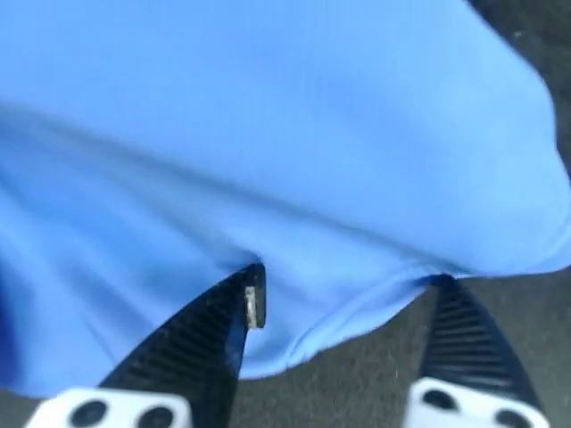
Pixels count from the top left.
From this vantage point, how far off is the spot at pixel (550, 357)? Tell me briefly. 14.7 cm, roughly.
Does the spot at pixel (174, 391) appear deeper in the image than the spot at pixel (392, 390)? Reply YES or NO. NO.
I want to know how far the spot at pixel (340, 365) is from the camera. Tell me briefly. Roughly 15.7 cm.
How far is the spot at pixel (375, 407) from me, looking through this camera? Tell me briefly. The spot at pixel (375, 407) sits about 16.7 cm away.
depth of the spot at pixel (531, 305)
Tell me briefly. Roughly 13.7 cm.
